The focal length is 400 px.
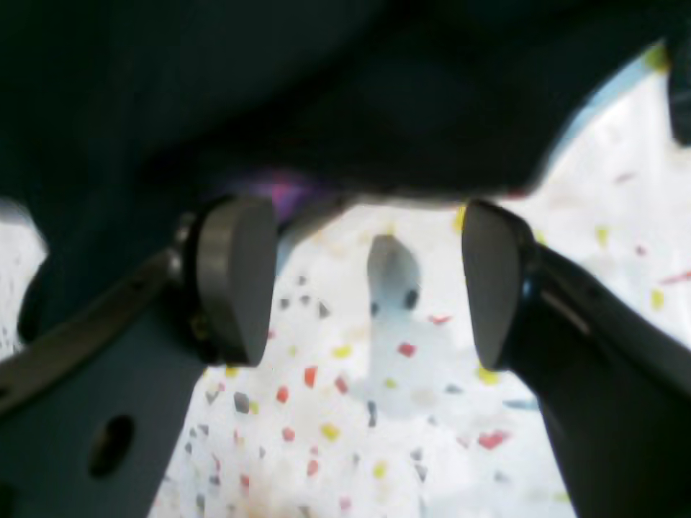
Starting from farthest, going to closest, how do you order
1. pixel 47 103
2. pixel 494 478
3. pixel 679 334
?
pixel 47 103 > pixel 494 478 > pixel 679 334

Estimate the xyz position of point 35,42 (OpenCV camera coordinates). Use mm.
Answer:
(-202, -142, 265)

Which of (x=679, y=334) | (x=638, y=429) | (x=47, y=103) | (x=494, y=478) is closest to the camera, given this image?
(x=638, y=429)

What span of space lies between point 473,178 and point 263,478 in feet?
0.719

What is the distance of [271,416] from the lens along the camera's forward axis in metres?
0.240

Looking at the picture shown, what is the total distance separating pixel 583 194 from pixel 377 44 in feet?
0.362

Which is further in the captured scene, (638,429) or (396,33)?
(396,33)

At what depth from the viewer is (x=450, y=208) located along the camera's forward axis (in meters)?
0.180

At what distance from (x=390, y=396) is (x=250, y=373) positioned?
9.0cm

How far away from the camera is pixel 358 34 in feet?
0.580

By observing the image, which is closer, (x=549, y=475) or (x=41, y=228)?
(x=549, y=475)

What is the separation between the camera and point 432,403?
19.6 centimetres

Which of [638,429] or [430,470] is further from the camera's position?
[430,470]

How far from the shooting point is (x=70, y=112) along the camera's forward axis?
0.859ft

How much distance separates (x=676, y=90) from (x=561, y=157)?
44 millimetres

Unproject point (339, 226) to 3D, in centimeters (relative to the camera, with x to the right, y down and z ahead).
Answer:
(-0.3, -1.7, 20.5)

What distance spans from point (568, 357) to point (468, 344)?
11.7 cm

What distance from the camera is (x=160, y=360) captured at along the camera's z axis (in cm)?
7.8

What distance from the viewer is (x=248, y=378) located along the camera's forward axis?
0.801ft

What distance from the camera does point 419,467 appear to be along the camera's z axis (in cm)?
20.4

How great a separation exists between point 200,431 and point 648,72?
30.9cm

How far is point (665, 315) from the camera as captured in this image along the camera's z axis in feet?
0.493

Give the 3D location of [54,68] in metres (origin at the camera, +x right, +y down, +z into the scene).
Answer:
(-0.188, -0.123, 0.262)
